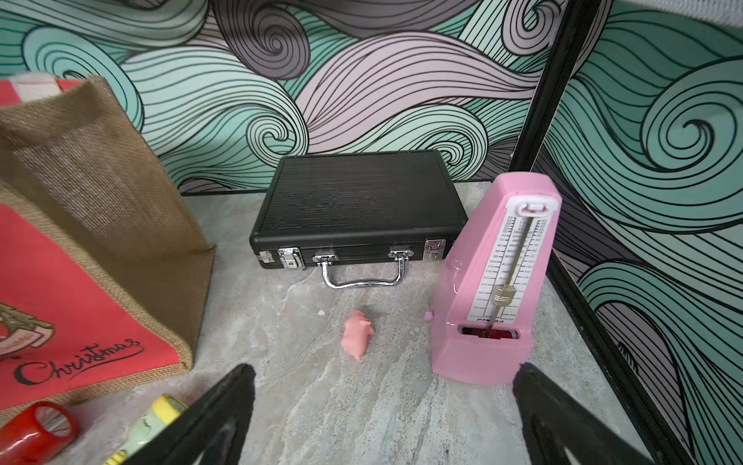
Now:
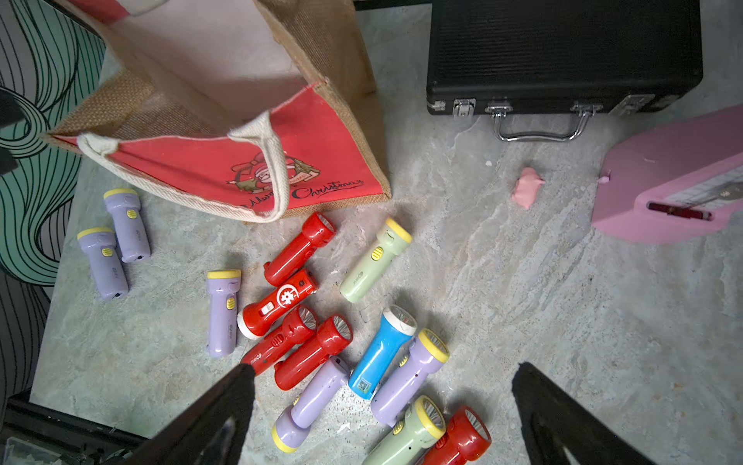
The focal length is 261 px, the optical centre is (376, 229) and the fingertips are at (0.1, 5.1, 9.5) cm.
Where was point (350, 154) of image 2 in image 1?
[87, 291]
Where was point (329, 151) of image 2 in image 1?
[51, 286]
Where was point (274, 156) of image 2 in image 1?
out of view
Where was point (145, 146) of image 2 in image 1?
out of view
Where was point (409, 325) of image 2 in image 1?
out of view
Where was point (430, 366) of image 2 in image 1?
out of view
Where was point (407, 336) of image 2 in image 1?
out of view
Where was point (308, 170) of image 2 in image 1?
[32, 325]
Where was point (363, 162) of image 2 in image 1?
[115, 304]
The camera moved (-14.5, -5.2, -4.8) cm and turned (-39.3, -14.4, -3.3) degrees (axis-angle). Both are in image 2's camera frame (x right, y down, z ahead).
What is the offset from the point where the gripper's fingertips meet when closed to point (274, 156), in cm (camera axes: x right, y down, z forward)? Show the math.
Same point in image 1: out of view, so can't triangulate
Depth ≈ 20.4 cm
Right of the camera ≈ -8.0 cm
Down from the camera ≈ -5.4 cm
From the fingertips = (right, down, depth) − fingertips = (-8.0, -5.4, 20.4) − (0.1, 5.1, 9.5) = (-8.1, -10.5, 10.9) cm
If I closed now, would that point be between the fingertips? no
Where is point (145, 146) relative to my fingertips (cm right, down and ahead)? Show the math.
Same point in image 1: out of view, so can't triangulate
Depth ≈ 20.5 cm
Right of the camera ≈ -18.2 cm
Down from the camera ≈ -6.1 cm
From the fingertips = (right, down, depth) − fingertips = (-18.2, -6.1, 20.5) − (0.1, 5.1, 9.5) = (-18.3, -11.2, 11.0) cm
If I closed now, would that point be between the fingertips? no
